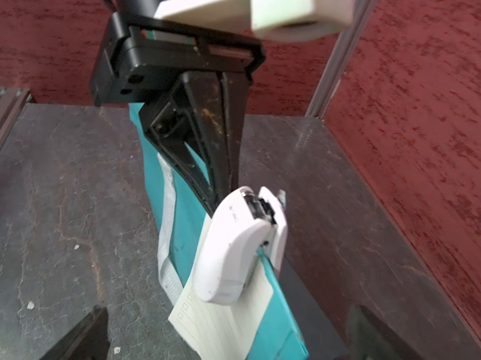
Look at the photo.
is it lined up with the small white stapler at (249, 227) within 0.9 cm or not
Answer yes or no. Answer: No.
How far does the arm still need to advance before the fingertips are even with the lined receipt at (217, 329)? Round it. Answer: Around 2 in forward.
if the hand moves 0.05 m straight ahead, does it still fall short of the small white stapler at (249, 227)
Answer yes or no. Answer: No.
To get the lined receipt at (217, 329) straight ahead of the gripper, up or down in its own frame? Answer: Go down.
